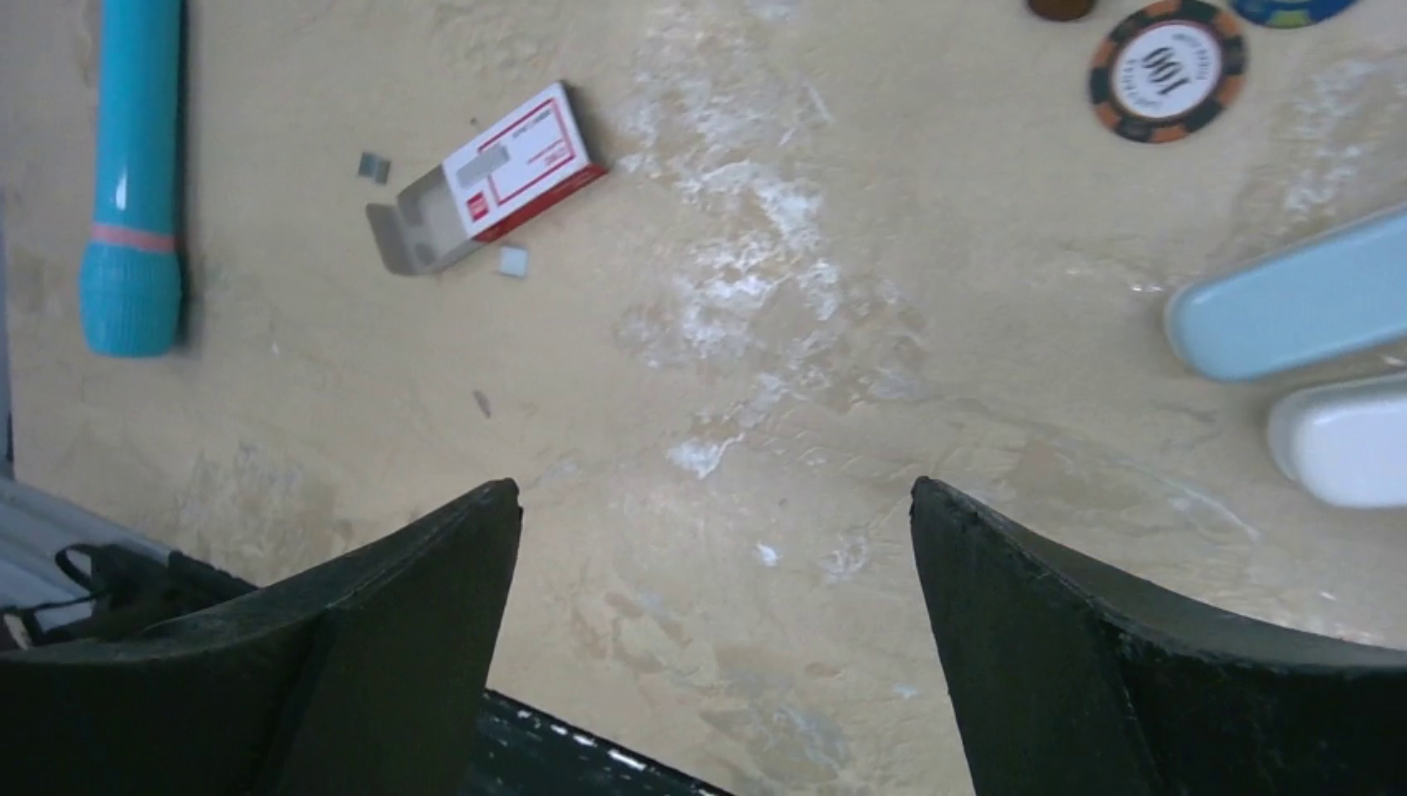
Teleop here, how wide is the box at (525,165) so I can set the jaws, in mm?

40

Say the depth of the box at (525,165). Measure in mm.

290

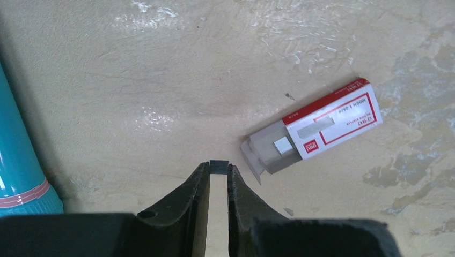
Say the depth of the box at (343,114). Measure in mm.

173

